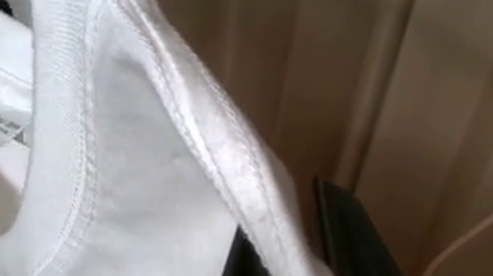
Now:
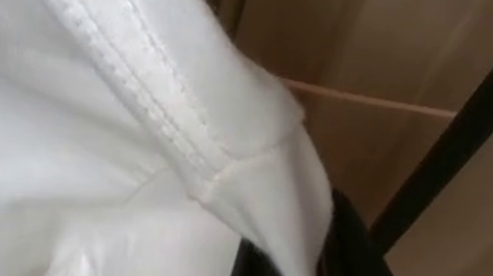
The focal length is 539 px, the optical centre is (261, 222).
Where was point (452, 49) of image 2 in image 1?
out of view
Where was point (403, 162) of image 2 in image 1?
out of view
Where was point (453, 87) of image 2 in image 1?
out of view
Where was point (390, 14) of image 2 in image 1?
out of view
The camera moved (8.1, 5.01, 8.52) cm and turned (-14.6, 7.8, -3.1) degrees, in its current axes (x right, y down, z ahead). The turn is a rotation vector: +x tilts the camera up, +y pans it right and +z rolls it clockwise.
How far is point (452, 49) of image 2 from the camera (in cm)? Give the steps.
In image 1: out of view, so can't triangulate
Estimated depth ≈ 60.5 cm
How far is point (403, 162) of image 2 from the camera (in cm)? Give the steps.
In image 1: out of view, so can't triangulate
Estimated depth ≈ 75.1 cm
